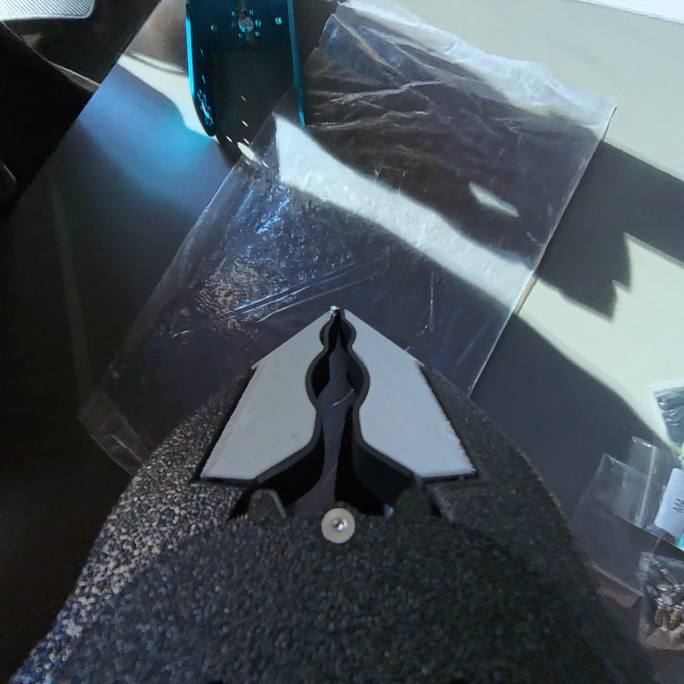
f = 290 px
Input: What is the distance between the camera and pixel (584, 25), in cm? Tell me briefly.
Output: Roughly 17.5 centimeters from the viewpoint.
Input: What is the depth value of the blue perforated metal plate at (240, 66), in cm? Tell me briefly.
Output: Close to 17.7 centimeters.
Input: Judge whether pixel (133, 259) lies more than 8 centimeters away from the camera. Yes or no?
Output: Yes.
Input: Relative to the camera, is pixel (373, 24) nearer than pixel (625, 526)? Yes or no?
Output: No.
Input: distance from camera to pixel (411, 136), in cm? Answer in a sentence.
Output: I'd say 16.9 centimeters.
Input: Quick one: depth of pixel (243, 93), in cm? Tell me briefly.
Output: Close to 17.5 centimeters.
